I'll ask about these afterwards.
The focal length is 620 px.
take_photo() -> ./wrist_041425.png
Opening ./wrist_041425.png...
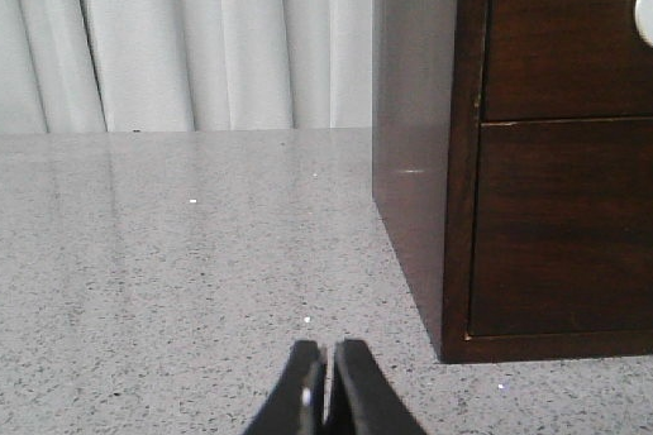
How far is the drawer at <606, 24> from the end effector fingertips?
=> 200 mm
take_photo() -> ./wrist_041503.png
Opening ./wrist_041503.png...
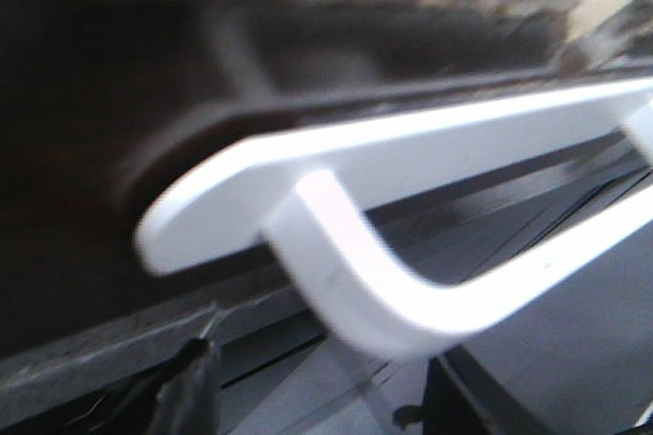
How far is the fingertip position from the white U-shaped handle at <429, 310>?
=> 36 mm
